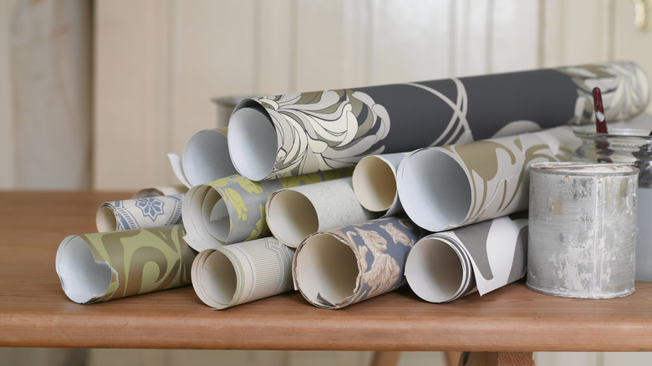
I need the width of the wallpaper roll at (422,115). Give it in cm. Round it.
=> About 7 cm.
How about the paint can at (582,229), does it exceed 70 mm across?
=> Yep.
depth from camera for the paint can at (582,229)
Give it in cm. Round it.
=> About 86 cm from the camera.
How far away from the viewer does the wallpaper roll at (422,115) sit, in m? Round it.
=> The depth is 0.98 m.
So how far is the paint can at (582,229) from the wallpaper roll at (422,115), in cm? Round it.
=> My estimate is 22 cm.
